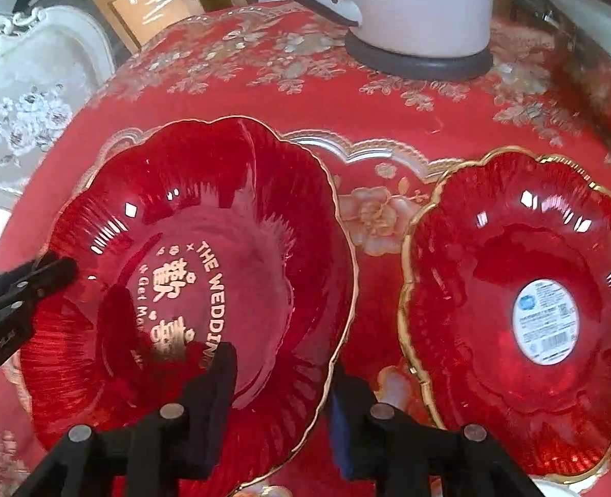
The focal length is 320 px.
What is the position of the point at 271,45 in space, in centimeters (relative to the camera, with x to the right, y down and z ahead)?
(-3.1, -21.5, 28.3)

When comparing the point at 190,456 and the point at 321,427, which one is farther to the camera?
the point at 321,427

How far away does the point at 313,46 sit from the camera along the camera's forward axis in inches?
10.38

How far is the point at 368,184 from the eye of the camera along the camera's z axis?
0.178 m

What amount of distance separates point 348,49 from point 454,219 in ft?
0.663

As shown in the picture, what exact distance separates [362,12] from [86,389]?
0.322 m

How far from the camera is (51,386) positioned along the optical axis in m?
0.125

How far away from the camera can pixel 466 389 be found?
113 millimetres

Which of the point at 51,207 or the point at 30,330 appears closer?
the point at 30,330

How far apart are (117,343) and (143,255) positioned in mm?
59

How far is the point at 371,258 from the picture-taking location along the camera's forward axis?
0.158 meters

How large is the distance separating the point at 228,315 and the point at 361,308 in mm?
68

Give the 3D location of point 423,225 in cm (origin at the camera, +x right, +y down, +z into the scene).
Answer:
(5.2, -1.1, 13.2)

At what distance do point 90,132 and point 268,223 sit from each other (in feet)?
1.006

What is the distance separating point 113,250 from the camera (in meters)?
0.183

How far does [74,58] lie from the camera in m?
0.436

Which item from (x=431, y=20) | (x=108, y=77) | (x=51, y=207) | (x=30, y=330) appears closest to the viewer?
(x=30, y=330)

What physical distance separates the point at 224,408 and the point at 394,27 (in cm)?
25.6

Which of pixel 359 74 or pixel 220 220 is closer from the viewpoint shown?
pixel 220 220

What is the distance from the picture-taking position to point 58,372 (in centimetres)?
13.4

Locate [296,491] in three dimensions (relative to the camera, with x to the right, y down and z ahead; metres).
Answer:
(-0.001, 0.111, 0.114)

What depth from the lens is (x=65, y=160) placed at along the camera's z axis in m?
0.291

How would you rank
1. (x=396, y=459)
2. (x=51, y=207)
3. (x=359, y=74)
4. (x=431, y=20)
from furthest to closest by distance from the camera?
(x=51, y=207) > (x=359, y=74) > (x=431, y=20) > (x=396, y=459)
